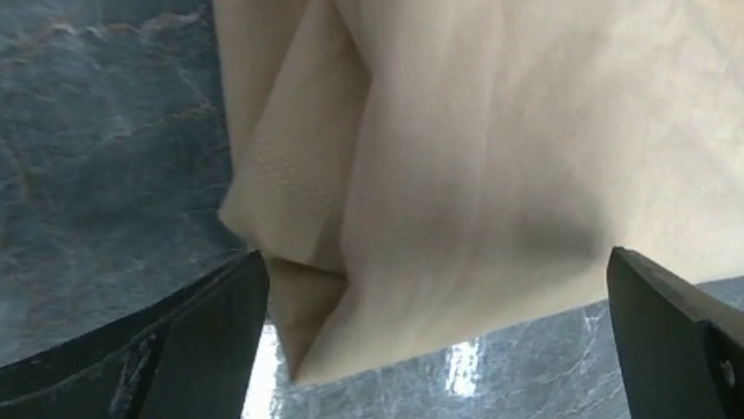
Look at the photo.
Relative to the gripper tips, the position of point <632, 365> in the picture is lower.
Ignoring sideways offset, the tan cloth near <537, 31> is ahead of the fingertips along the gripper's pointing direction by 3.2cm.
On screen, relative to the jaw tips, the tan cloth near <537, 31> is higher.
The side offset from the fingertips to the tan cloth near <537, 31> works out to 2.2cm right.
